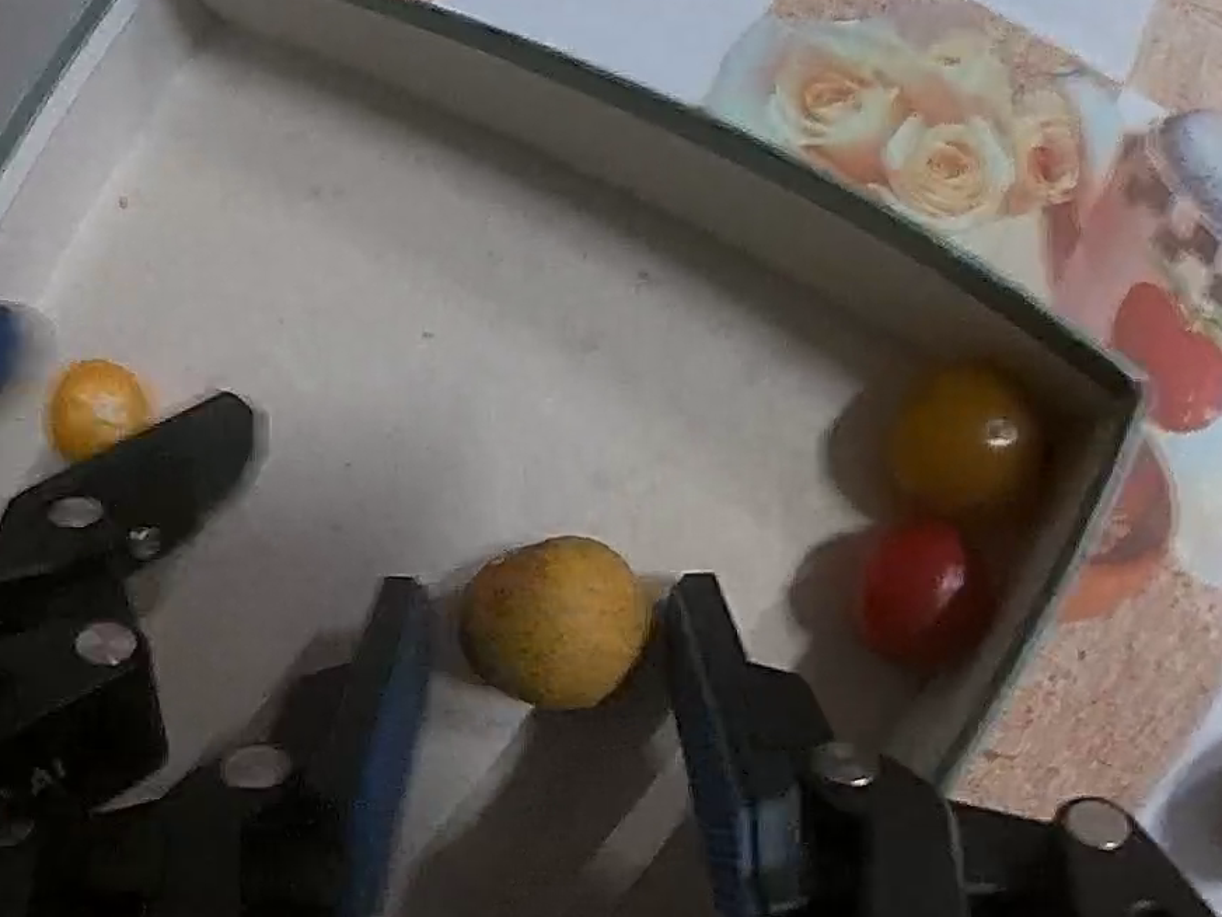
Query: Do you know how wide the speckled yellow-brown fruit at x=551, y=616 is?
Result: 2.5 centimeters
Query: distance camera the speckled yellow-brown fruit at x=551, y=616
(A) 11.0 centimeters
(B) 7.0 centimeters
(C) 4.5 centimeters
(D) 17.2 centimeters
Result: A
